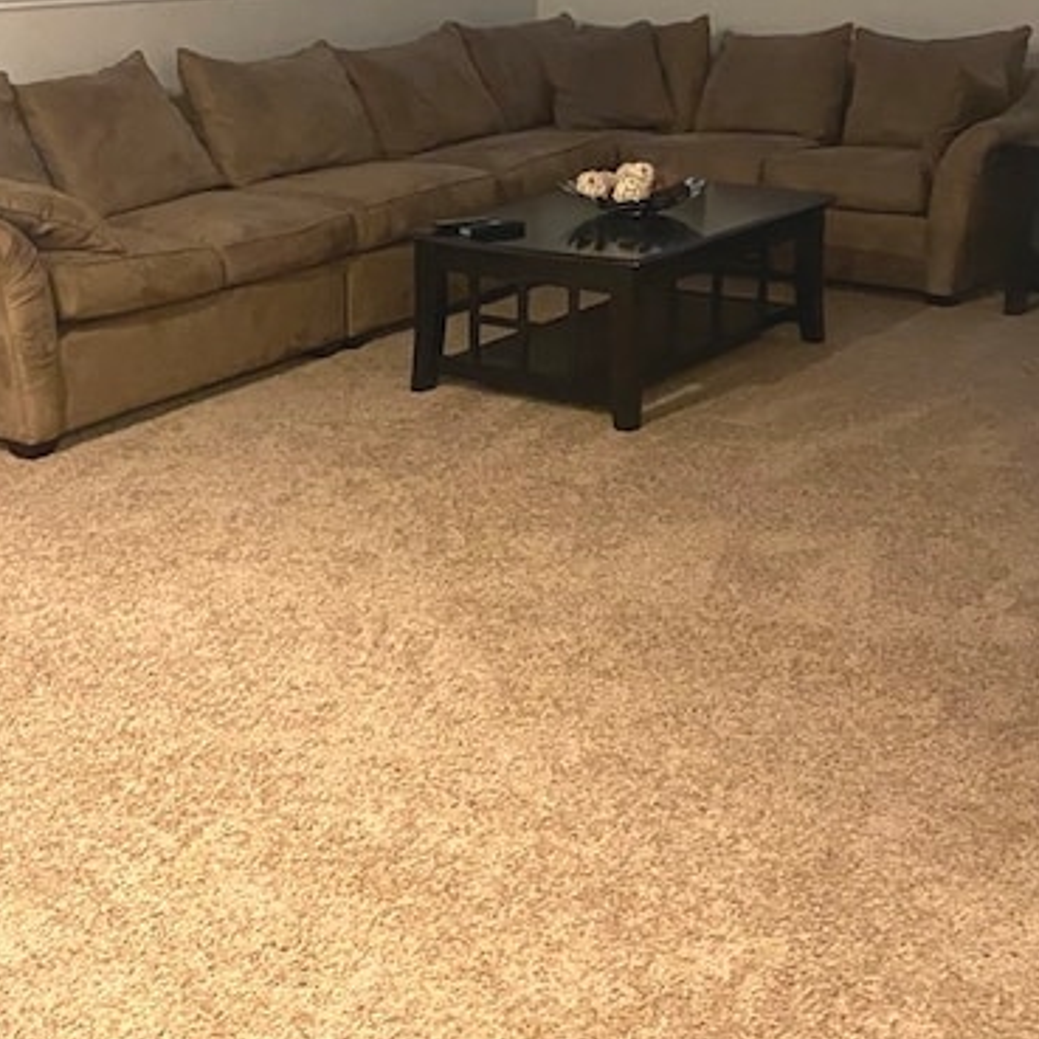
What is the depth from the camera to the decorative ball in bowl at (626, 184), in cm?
500.8
